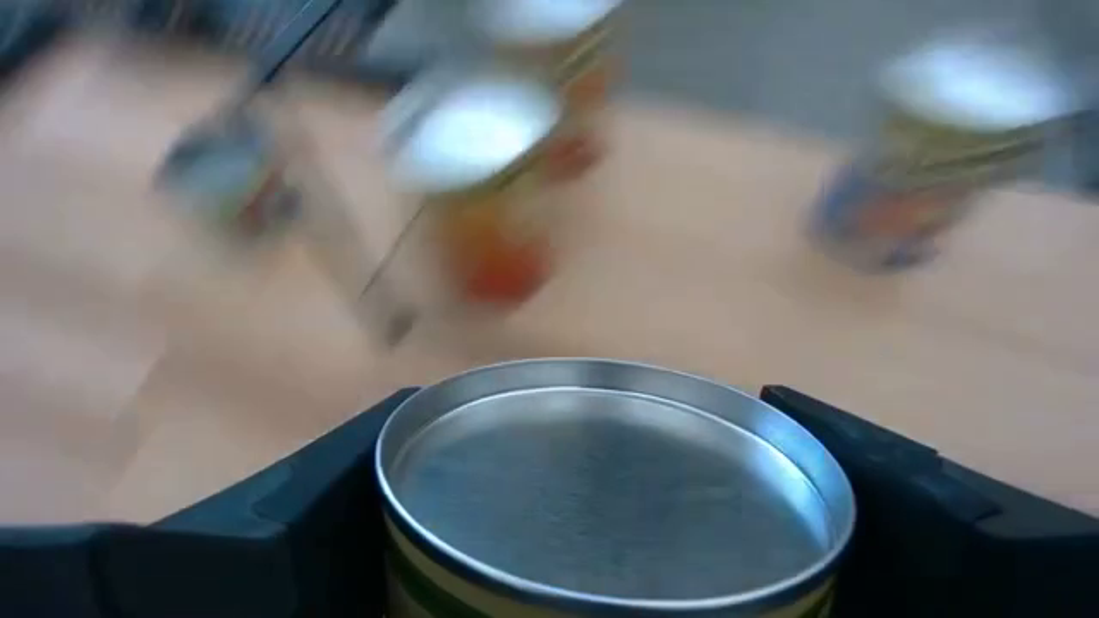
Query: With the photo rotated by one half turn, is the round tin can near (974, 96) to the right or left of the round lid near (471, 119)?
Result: left
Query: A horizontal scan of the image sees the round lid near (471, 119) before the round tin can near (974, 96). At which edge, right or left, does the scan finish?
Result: right
